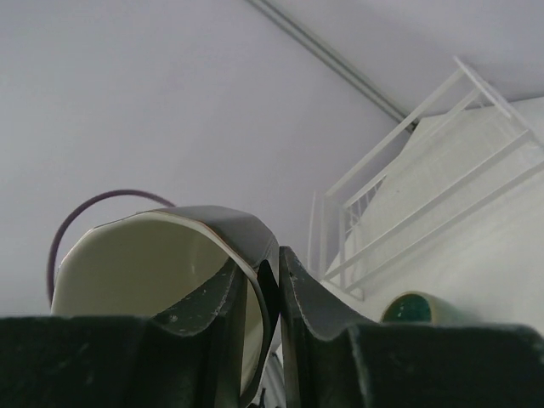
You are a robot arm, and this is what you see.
1. What's the depth to pixel (457, 244) in centimetres? Number only.
53.9
2. Estimate depth: pixel (378, 54). [centimetres] Number only.
72.2
3. Distance of pixel (515, 25) from the lens in centimetres? Number only.
47.7
4. How far does the camera sit from pixel (212, 297) in centimetres? Number only.
8.8
5. What distance is pixel (180, 45) from the camera at in centimetres? Number only.
75.2
6. Depth to pixel (91, 222), please. [centimetres] Number only.
75.8
